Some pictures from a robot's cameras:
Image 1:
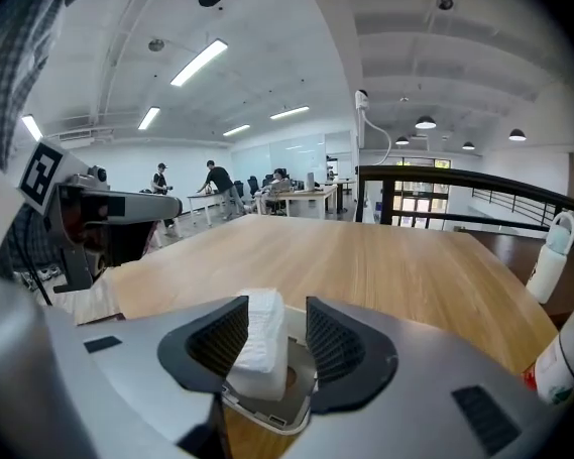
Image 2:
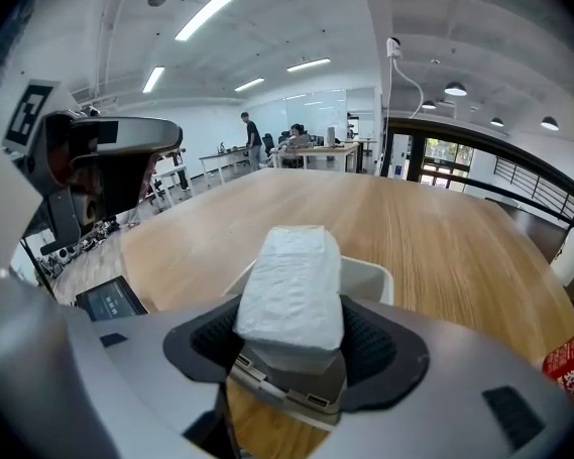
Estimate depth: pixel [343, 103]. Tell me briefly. Roughly 3.68 m.
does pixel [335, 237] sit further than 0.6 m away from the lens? No.
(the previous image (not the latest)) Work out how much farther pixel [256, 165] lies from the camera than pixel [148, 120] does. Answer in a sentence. Depth difference is 3.33 m.
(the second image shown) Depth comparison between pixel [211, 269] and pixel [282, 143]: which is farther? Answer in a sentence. That would be pixel [282, 143].
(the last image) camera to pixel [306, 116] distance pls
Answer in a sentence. It's 4.32 m away.
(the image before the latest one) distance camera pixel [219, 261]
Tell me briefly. Depth: 0.43 m.
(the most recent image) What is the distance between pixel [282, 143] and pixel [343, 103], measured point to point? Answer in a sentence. They're about 3.77 m apart.
